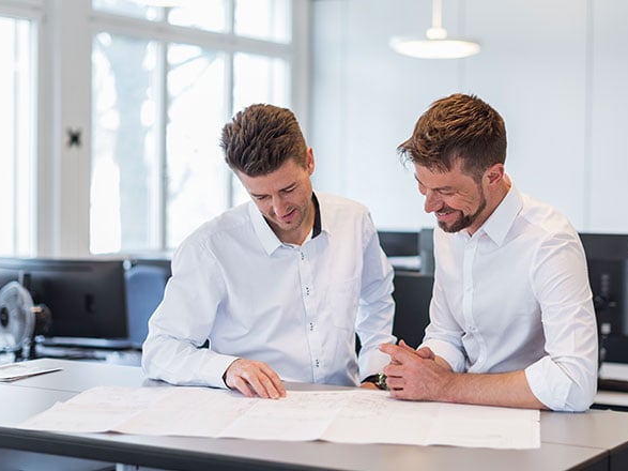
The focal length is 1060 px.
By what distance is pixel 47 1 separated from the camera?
7.72m

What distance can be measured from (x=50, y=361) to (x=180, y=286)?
2.04ft

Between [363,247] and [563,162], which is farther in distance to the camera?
[563,162]

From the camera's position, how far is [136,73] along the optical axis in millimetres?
8462

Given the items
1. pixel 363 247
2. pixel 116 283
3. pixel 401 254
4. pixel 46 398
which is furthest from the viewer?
pixel 401 254

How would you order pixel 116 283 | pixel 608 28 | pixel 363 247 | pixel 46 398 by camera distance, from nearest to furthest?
pixel 46 398, pixel 363 247, pixel 116 283, pixel 608 28

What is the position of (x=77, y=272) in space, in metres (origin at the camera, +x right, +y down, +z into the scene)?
(-1.07, 0.17, 4.83)

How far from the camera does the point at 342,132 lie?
9.68m

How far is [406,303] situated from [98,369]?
1.38 m

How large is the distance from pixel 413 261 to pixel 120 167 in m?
2.82

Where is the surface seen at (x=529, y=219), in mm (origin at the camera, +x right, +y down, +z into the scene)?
(519, -37, 2559)

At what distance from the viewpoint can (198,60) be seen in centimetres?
900

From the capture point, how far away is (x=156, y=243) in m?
8.73

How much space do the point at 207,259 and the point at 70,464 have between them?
0.64 metres

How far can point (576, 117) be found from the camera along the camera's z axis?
27.3 feet

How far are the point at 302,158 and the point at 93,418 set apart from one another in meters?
0.90

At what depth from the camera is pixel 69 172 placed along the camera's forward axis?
784 cm

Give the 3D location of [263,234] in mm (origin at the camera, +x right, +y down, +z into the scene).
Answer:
(-139, -1, 2943)

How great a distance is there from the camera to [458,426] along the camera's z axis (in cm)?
216

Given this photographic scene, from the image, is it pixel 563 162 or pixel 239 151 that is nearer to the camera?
pixel 239 151

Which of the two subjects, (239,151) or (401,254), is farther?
(401,254)

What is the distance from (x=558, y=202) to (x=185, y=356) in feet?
20.2

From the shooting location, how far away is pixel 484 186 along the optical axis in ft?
8.21
